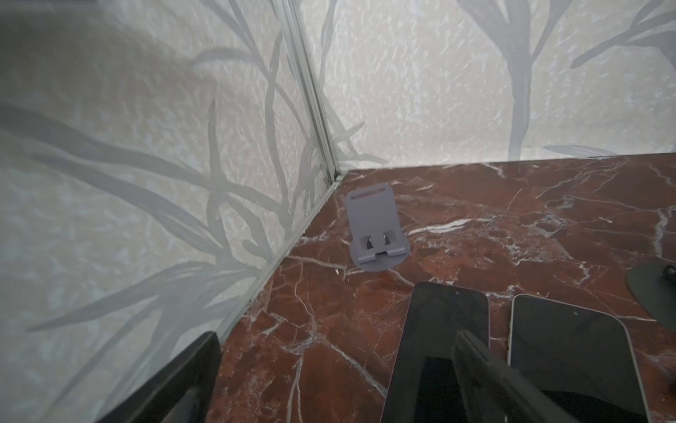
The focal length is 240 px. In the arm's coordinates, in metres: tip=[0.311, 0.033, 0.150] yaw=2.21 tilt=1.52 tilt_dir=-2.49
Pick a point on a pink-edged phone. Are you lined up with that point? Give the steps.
Pink-edged phone: pixel (439, 321)
Spot straight below the gripper: below the image
Gap right in the image ≈ 0.072 m
Gap up in the image ≈ 0.091 m
Image right, in the arm's axes = (cos(yaw), sin(yaw)) = (cos(2.21), sin(2.21)) = (-0.597, 0.803)
Image up, in the arm's axes = (-sin(yaw), cos(yaw)) = (-0.803, -0.597)
Move = gap right · image right + gap up · image up = 0.072 · (-0.597, 0.803) + 0.091 · (-0.803, -0.597) = (-0.116, 0.003) m
New position = tip + move = (0.311, 0.033) + (-0.116, 0.003) = (0.195, 0.036) m
Distance to move = √((-0.116)² + 0.003²) = 0.116 m
Lined up (within 0.02 m)? 0.116 ≥ 0.02, so no
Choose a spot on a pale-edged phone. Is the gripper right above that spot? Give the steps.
Pale-edged phone: pixel (571, 348)
Spot straight below the gripper: below the image
Gap right in the image ≈ 0.159 m
Gap up in the image ≈ 0.051 m
Image right, in the arm's axes = (cos(yaw), sin(yaw)) = (cos(2.21), sin(2.21)) = (-0.597, 0.803)
Image up, in the arm's axes = (-sin(yaw), cos(yaw)) = (-0.803, -0.597)
Move = gap right · image right + gap up · image up = 0.159 · (-0.597, 0.803) + 0.051 · (-0.803, -0.597) = (-0.136, 0.097) m
New position = tip + move = (0.311, 0.033) + (-0.136, 0.097) = (0.175, 0.130) m
Distance to move = √((-0.136)² + 0.097²) = 0.167 m
Lined up (within 0.02 m)? 0.167 ≥ 0.02, so no
